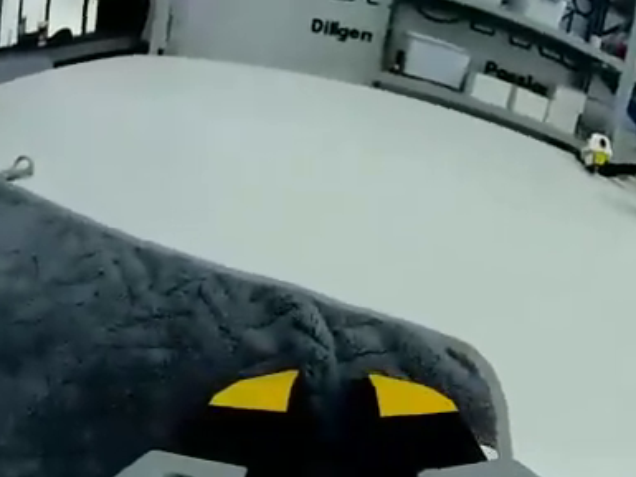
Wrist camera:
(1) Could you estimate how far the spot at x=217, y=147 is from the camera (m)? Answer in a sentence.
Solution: The camera is 0.303 m from the spot at x=217, y=147.
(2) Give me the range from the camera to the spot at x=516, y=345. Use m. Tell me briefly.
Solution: Around 0.152 m.
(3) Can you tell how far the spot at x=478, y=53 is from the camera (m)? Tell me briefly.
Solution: 1.996 m from the camera.
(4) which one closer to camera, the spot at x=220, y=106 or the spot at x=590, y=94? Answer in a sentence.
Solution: It's the spot at x=220, y=106.
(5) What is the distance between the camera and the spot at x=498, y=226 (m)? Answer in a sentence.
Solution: The camera is 0.265 m from the spot at x=498, y=226.
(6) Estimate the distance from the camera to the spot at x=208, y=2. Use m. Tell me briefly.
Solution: Roughly 2.151 m from the viewpoint.
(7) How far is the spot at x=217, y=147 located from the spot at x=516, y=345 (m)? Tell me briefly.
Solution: About 0.282 m apart.
